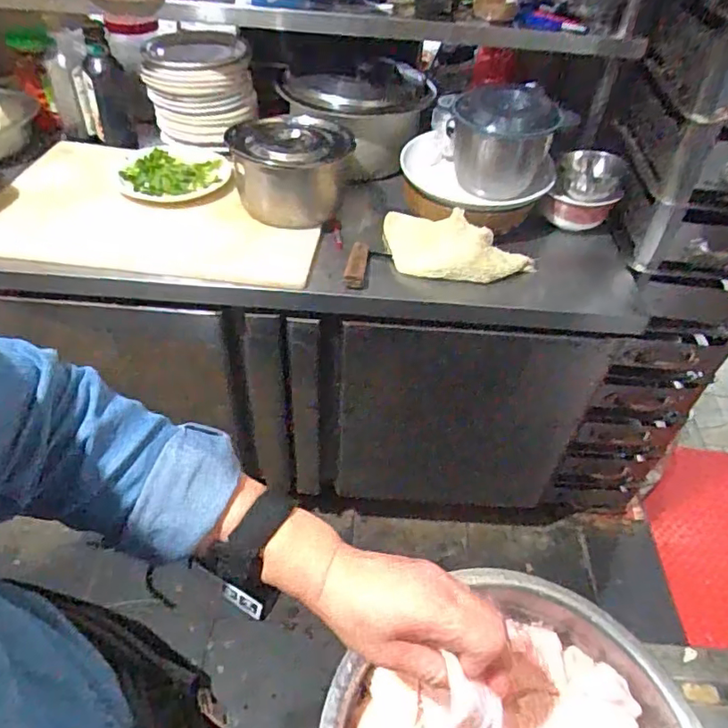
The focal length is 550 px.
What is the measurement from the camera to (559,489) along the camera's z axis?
145.6cm

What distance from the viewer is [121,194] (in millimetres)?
1005

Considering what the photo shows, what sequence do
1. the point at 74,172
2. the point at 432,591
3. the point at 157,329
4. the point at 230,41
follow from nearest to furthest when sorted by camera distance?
the point at 432,591 → the point at 157,329 → the point at 74,172 → the point at 230,41

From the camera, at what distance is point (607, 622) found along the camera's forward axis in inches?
18.59

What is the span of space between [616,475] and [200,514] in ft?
4.26

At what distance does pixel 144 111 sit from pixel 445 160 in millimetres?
643

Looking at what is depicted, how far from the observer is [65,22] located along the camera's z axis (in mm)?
1011

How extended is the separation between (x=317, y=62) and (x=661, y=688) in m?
1.33

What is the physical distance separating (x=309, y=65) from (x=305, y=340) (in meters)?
0.74

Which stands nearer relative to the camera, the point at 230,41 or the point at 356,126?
the point at 356,126

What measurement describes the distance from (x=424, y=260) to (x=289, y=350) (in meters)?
0.28

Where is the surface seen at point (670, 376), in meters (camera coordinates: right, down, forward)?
(0.639, 0.025, 1.157)

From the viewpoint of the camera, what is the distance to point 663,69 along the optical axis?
1.03 m

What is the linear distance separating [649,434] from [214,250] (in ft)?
3.43

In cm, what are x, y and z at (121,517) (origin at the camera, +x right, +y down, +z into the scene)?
(-15.4, 9.8, 35.2)

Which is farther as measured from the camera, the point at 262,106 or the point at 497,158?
the point at 262,106

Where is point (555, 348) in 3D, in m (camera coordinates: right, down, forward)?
(0.337, -0.028, 0.977)

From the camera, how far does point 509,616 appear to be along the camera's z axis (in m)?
0.51

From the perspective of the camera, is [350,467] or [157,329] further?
[350,467]

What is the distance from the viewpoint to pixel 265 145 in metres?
0.97

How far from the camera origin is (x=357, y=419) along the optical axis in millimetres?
1109

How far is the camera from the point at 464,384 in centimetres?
105.2

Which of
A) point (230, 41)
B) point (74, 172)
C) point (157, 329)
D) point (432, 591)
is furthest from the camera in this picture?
point (230, 41)
